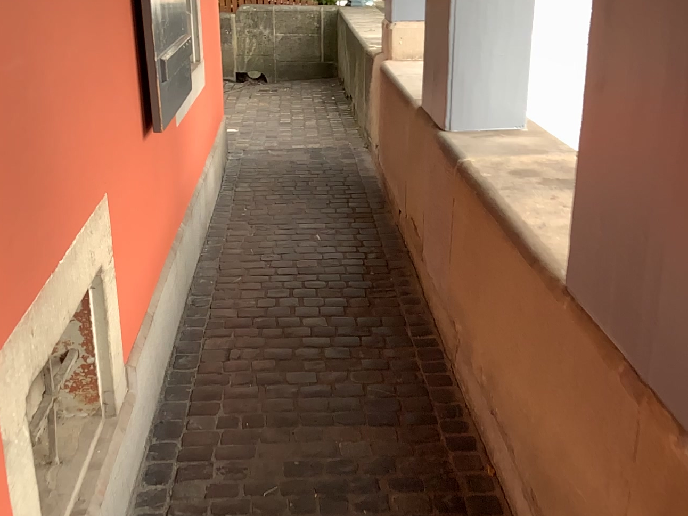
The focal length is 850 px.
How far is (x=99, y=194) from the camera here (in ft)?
6.82

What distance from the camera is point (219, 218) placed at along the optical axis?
459 cm

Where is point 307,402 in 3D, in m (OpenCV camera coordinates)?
(-0.12, 0.46, 2.73)

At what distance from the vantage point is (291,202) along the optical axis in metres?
4.84

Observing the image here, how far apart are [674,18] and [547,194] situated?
1.15 metres

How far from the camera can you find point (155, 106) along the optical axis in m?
2.98

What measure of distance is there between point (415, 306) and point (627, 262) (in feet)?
6.67

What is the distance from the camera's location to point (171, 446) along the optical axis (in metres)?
2.48

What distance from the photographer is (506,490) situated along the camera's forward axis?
2255 mm

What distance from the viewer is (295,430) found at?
8.42ft

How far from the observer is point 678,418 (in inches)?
50.2

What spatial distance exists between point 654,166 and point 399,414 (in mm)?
1515

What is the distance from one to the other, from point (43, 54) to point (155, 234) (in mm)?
1349

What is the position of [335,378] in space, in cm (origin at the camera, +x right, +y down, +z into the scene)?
(-3, 41, 288)

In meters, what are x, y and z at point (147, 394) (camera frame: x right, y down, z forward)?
(-0.59, 0.41, 2.55)

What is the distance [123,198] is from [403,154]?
2033 millimetres

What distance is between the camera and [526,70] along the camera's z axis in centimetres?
327

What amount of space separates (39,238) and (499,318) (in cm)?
122
